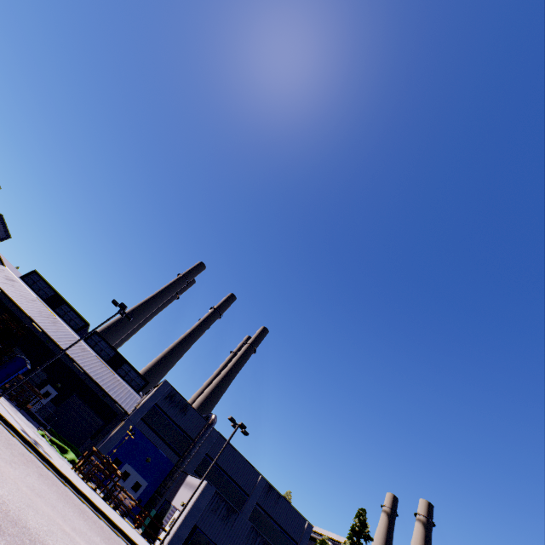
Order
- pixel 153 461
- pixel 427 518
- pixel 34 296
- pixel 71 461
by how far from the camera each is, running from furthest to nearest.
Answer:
pixel 427 518
pixel 34 296
pixel 153 461
pixel 71 461

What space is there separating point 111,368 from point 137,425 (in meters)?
12.6

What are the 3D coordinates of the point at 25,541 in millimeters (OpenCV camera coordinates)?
(-6008, 6547, 6641)

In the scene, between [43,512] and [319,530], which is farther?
[319,530]

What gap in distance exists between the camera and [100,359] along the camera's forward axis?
35.6m

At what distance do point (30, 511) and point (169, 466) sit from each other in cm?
2396

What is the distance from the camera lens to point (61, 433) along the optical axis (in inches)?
1211

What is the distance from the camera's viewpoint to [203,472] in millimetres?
29672

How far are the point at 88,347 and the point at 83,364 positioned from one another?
258 inches

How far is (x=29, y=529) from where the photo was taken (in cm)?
731

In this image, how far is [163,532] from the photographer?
2205 cm

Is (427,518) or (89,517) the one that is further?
(427,518)

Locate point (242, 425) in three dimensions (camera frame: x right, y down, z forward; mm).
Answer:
(-2773, 14023, 25000)

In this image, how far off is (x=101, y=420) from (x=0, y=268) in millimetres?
21913

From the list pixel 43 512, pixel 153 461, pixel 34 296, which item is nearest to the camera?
pixel 43 512

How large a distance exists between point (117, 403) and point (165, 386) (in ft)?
16.1

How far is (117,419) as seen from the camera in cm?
3344

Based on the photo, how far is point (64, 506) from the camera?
38.5ft

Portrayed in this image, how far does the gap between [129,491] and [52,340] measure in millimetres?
17106

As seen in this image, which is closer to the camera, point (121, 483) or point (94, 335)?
point (121, 483)

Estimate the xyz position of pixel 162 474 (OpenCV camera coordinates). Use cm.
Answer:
(-1121, 2056, 2770)

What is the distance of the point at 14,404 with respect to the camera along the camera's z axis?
83.3 feet

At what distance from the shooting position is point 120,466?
1039 inches
